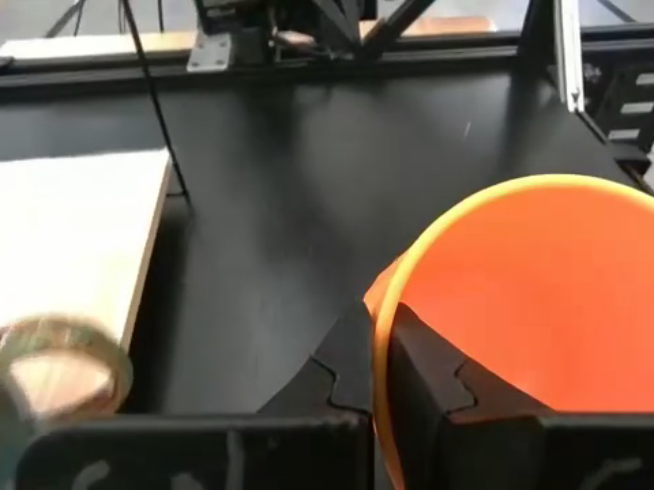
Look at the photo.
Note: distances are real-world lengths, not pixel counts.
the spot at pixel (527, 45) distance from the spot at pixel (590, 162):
20.5 cm
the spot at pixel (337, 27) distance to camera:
29.5 cm
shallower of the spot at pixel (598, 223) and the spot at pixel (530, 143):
The spot at pixel (598, 223)
